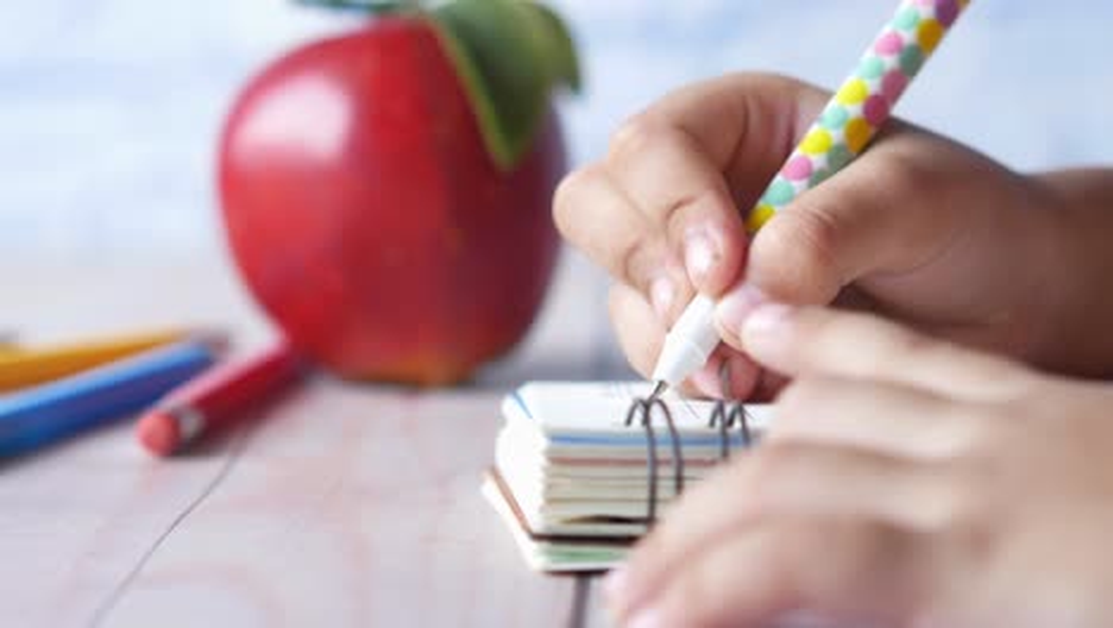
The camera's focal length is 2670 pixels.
The range from the camera to the red colored pencil at (217, 398) is 0.585 m.
The range from the camera to the small spiral notepad at (602, 465) is 0.439 m.
The range from the camera to the surface at (805, 284) is 0.465 m.
The range from the camera to the surface at (443, 234) is 0.610 m.
The range from the camera to the surface at (571, 510) is 0.440 m.
The range from the camera to the surface at (457, 248) is 0.611 m.
In the real scene, the red colored pencil at (217, 398) and the small spiral notepad at (602, 465) are separated by 0.168 m, point to point.
